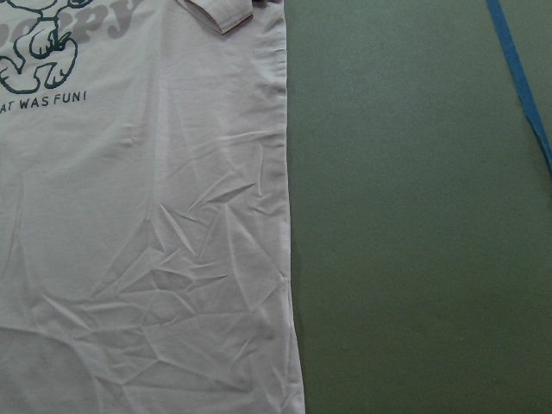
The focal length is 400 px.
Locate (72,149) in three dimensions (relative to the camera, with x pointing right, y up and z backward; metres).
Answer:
(-0.182, 0.050, -0.353)

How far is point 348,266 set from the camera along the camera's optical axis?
28.7 cm

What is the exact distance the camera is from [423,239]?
0.931 feet

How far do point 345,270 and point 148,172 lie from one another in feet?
0.590

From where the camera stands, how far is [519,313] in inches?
10.24

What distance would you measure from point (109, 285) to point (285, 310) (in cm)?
14.1

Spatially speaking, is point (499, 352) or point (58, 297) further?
point (58, 297)

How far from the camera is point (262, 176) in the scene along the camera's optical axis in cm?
31.7

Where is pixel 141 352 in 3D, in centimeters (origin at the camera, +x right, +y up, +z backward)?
(-9.9, -10.8, -29.3)

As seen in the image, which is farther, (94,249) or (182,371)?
(94,249)

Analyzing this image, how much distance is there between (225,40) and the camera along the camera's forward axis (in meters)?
0.361

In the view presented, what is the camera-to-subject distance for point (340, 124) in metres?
0.319

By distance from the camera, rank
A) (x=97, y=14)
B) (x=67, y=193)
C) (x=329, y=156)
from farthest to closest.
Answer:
(x=97, y=14), (x=67, y=193), (x=329, y=156)

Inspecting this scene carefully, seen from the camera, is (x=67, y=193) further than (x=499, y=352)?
Yes

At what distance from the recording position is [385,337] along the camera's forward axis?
0.885 feet

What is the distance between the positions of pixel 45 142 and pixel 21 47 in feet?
0.387

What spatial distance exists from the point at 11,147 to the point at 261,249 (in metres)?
0.256

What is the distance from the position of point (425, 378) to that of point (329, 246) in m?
0.106

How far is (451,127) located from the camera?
304 millimetres

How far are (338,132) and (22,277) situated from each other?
28.3 cm

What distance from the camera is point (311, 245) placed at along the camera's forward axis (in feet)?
0.970

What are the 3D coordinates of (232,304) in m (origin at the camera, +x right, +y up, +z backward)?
(-0.033, -0.072, -0.292)

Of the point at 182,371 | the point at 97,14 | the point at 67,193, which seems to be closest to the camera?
the point at 182,371
